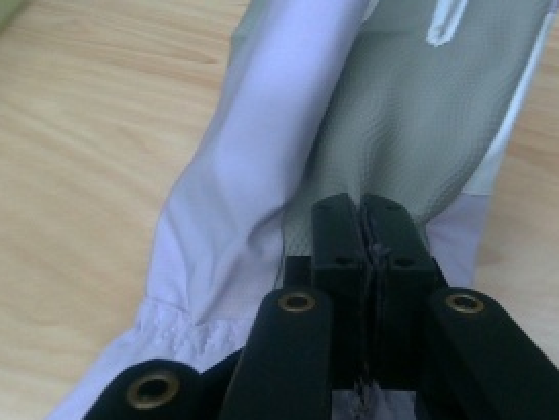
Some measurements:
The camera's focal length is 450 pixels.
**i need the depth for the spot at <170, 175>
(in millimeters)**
217

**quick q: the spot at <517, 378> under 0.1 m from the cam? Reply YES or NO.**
YES

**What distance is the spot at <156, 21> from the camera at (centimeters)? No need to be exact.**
27

